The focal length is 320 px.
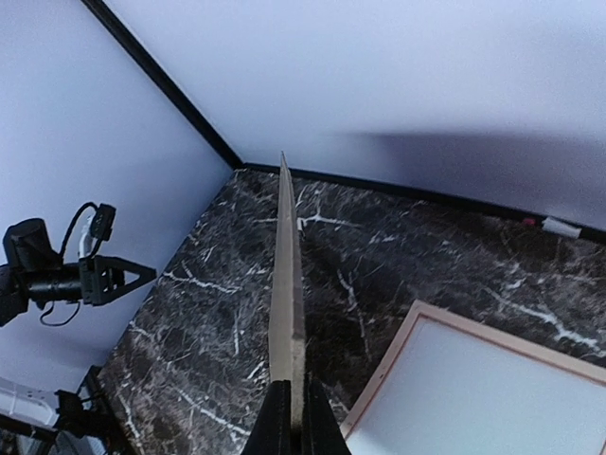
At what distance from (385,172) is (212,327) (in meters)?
0.45

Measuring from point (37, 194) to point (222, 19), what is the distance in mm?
550

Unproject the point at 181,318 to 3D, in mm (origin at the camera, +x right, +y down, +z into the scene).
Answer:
(-246, 197, 659)

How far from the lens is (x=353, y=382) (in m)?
0.41

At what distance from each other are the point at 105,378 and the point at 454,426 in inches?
30.85

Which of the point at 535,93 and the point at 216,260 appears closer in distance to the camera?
the point at 535,93

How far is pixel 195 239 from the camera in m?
0.80

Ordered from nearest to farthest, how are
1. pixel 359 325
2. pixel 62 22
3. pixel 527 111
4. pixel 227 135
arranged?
pixel 527 111
pixel 359 325
pixel 62 22
pixel 227 135

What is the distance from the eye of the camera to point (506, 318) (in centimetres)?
35.4

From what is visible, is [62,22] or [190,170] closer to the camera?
[62,22]

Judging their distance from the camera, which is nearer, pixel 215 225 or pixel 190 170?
pixel 215 225

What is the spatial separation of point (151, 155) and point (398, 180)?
0.60m

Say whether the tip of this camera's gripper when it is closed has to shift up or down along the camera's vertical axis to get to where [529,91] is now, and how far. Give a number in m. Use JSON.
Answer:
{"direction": "up", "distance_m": 0.207}

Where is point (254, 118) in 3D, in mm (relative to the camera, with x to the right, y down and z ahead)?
(-88, -242, 683)

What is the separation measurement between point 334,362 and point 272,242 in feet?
0.94

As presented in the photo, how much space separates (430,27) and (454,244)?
1.020 ft

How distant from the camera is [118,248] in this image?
2.466 feet

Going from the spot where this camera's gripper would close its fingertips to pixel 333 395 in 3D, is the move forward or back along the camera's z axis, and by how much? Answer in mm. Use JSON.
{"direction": "forward", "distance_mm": 323}

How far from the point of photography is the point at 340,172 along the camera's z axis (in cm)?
67.4

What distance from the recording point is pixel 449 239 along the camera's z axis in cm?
46.4

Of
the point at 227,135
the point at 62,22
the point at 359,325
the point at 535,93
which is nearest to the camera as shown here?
the point at 535,93

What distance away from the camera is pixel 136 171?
0.75m

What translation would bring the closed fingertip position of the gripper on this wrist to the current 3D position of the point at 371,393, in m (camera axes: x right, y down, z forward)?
(0.101, 0.164, 0.285)

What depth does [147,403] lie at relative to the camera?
0.57m

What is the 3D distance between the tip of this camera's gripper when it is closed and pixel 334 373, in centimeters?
38.2

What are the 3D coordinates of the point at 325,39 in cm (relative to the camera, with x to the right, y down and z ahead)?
(4.3, -26.1, 39.7)

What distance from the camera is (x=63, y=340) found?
66.8cm
